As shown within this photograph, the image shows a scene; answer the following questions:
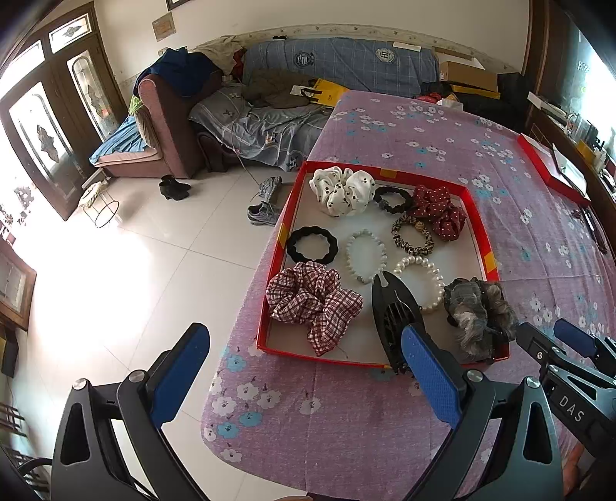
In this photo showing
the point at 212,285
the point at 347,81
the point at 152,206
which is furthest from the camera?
the point at 152,206

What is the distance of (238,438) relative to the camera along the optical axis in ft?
0.550

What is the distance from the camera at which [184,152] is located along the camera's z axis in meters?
1.435

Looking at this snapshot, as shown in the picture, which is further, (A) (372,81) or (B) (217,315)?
(A) (372,81)

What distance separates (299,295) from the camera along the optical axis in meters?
0.206

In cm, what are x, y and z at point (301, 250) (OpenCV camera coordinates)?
(-0.6, -0.8, 27.1)

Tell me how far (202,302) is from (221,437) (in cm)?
101.9

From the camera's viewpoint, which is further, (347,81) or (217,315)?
(347,81)

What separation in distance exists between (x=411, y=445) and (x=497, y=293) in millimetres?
180

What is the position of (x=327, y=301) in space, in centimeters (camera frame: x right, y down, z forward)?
(1.9, 3.8, 20.5)

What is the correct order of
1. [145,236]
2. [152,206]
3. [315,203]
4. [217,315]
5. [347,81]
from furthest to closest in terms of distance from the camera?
[152,206]
[145,236]
[347,81]
[217,315]
[315,203]

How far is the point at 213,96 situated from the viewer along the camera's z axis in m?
1.304

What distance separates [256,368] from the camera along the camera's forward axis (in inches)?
8.13

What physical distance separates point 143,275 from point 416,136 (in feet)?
4.982

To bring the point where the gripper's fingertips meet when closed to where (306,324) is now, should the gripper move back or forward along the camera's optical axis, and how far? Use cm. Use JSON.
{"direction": "forward", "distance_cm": 8.5}

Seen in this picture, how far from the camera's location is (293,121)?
1.178 metres

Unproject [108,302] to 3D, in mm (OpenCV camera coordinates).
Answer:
(-1282, 292, 1113)

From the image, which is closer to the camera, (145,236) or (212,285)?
(212,285)

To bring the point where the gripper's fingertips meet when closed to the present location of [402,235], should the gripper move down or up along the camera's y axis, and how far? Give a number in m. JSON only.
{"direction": "up", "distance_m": 0.062}

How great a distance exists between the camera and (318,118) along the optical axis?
45.97 inches

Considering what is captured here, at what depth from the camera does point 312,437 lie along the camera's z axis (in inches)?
6.59

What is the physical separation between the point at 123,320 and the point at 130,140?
1.592 m

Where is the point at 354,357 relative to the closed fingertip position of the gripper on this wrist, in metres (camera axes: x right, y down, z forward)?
(0.045, 0.059, 0.076)

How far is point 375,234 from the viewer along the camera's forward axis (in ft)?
0.916

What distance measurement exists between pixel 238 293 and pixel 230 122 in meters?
1.049

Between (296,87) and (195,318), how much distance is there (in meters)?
1.539

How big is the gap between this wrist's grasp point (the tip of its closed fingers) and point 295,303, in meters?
0.070
